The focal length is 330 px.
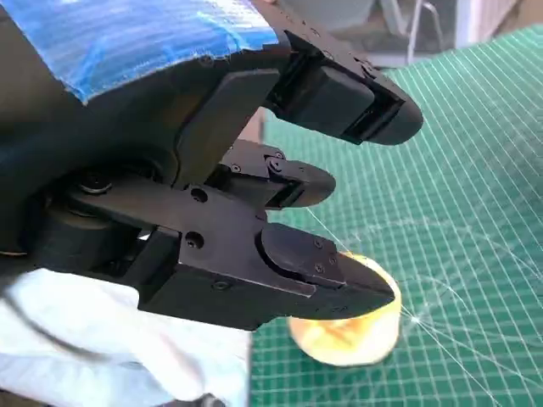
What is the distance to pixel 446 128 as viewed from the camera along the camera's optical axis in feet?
1.122

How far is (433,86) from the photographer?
1.289 ft

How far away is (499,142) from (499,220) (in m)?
0.091

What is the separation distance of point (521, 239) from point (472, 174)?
0.244 feet

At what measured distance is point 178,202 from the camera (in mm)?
68

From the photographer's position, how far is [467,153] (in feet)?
1.024

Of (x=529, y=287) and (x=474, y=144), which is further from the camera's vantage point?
(x=474, y=144)

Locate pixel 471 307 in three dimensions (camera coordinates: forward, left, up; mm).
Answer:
(226, -138, -70)

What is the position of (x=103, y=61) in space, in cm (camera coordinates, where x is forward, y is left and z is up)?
(5.1, 2.6, 2.2)

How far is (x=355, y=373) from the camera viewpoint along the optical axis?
0.225 meters

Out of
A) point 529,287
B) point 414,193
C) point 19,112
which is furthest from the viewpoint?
point 414,193

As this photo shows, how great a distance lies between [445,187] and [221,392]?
252 mm

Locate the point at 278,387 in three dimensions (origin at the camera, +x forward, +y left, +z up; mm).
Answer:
(237, -6, -131)

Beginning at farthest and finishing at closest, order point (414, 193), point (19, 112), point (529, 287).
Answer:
1. point (414, 193)
2. point (529, 287)
3. point (19, 112)

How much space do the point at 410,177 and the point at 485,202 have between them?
0.067 m

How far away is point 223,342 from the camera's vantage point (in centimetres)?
26.8

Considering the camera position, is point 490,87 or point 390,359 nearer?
point 390,359

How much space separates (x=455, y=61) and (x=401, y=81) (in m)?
0.067

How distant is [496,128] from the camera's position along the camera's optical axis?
31.9cm

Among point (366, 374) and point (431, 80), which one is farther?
point (431, 80)

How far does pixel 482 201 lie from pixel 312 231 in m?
0.146

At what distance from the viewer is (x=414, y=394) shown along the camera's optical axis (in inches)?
8.09

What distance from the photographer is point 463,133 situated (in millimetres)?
330
